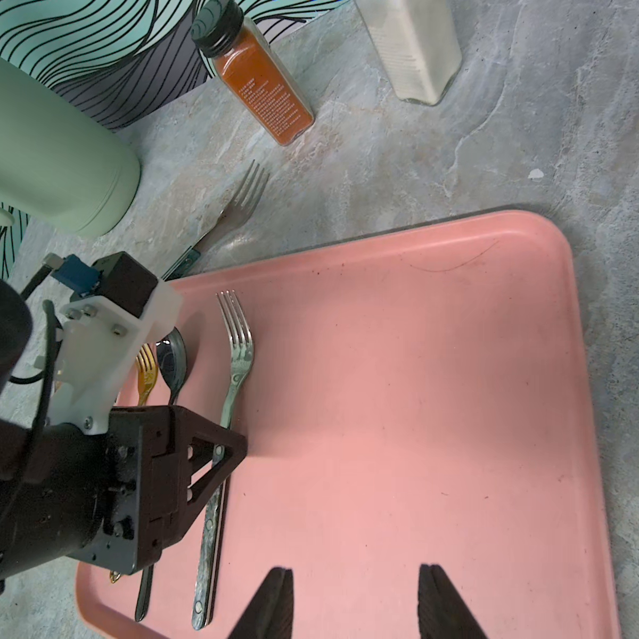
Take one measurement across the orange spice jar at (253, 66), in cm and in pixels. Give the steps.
Physical size ≈ 4.4 cm
Opposite edges: (226, 86), (273, 53)
Size in the image = √((273 − 226)² + (86 − 53)²) = 57 px
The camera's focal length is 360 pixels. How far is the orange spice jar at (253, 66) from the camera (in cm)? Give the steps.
Depth = focal length × physical size ÷ size in the image = 360 × 4.4 ÷ 57 = 27.8 cm
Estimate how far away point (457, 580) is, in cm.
18.6
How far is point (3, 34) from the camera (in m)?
0.479
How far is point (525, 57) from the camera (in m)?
0.244
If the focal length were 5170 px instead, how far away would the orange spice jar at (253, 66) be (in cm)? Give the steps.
Depth = focal length × physical size ÷ size in the image = 5170 × 4.4 ÷ 57 = 399.1 cm
